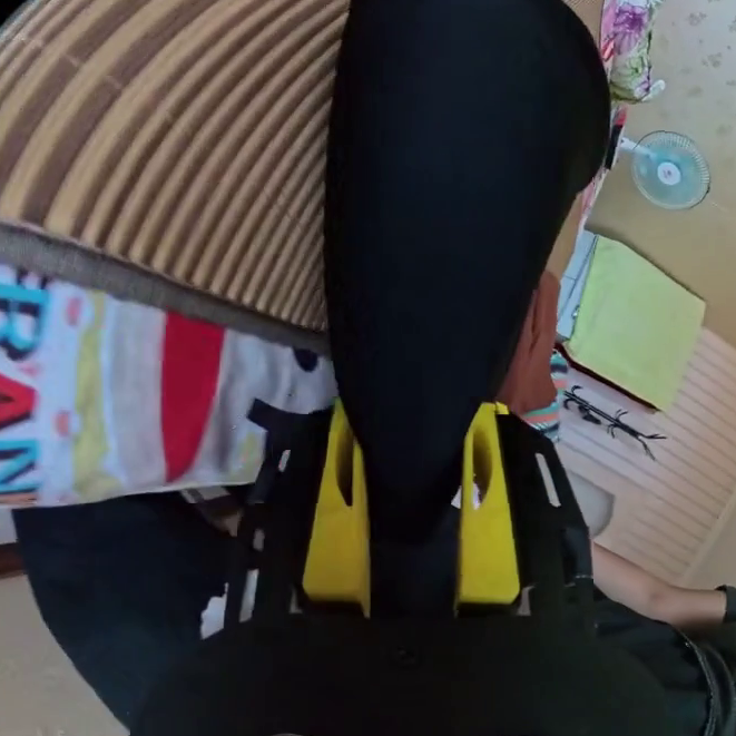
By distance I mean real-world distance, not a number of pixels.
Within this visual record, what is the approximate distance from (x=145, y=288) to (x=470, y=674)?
10.4 cm

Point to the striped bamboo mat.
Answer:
[159, 85]

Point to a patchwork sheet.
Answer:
(48, 396)

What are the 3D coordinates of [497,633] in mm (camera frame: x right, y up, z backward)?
(21, -47, -40)

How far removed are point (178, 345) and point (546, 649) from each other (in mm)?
110

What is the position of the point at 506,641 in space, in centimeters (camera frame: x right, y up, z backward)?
(2.3, -4.8, -3.8)

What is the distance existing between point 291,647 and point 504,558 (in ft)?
0.164

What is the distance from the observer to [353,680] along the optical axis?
36 mm

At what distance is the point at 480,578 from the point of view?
0.186 feet

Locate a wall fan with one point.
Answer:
[669, 170]

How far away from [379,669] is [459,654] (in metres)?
0.014

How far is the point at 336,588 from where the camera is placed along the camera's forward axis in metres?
0.059

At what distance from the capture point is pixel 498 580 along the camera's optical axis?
55mm

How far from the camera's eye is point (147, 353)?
7.3 centimetres

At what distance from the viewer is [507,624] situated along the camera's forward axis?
4.1 cm

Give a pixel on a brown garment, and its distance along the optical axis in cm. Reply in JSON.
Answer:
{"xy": [540, 353], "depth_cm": 62.6}

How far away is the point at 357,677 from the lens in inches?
1.45

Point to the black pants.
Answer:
(460,174)

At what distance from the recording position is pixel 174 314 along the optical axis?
7.6 cm
